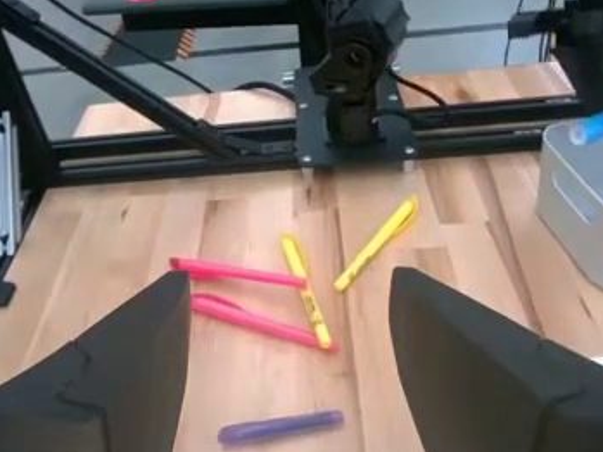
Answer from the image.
* **the yellow marker at x=401, y=219 L/R of the jaws:** right
* **depth to the yellow marker at x=401, y=219:** 53.3 cm
* **remaining gripper advance to the purple marker at x=270, y=428:** 21.7 cm
